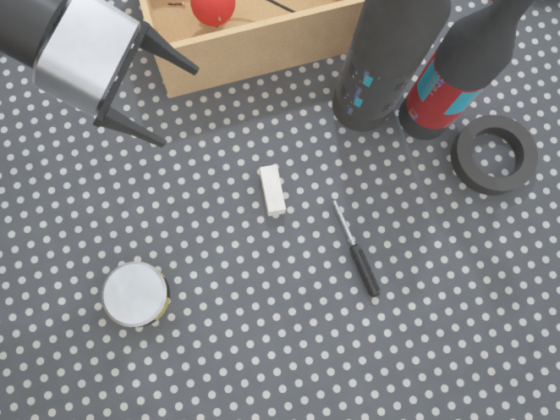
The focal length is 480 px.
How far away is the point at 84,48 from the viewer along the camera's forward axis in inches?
15.21

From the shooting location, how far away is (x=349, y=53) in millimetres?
599

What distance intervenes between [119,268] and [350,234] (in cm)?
31.6

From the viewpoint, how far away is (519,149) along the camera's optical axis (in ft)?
2.346

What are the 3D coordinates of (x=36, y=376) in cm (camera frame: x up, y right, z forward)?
(-21.9, -32.0, 61.9)

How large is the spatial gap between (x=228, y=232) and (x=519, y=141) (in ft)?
1.429

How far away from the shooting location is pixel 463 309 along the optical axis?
0.670 metres

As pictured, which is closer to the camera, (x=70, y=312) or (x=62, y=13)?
(x=62, y=13)

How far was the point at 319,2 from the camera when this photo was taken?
2.541 feet

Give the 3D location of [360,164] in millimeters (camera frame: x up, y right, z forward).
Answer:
(66, 118, 714)

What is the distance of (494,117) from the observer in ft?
2.351

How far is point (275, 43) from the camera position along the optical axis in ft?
2.206

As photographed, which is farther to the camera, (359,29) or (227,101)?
(227,101)

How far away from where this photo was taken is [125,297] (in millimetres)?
616

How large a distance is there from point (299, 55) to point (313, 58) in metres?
0.030

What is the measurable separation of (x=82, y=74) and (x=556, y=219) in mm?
652

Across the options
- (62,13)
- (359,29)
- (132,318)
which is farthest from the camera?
(132,318)
